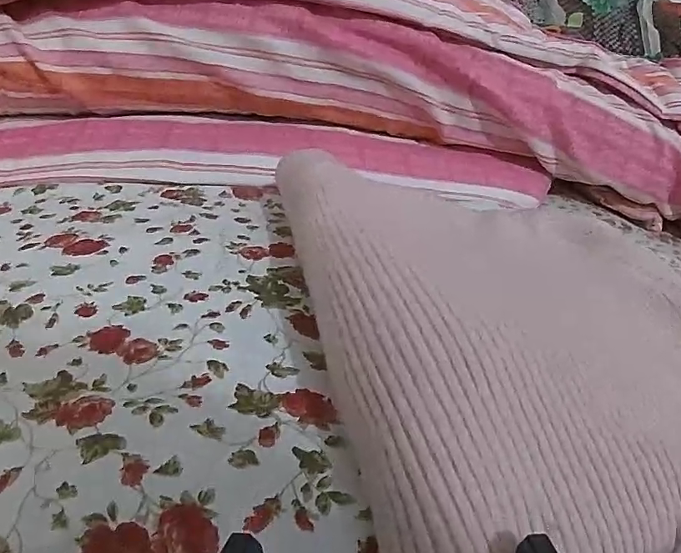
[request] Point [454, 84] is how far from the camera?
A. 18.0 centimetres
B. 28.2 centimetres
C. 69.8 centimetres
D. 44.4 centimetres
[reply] D
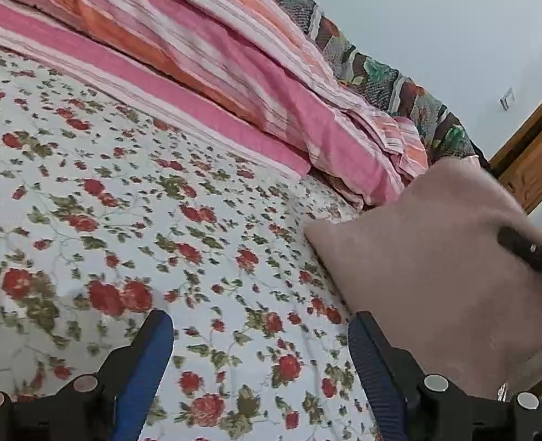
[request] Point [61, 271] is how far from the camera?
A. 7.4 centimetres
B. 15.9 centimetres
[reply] B
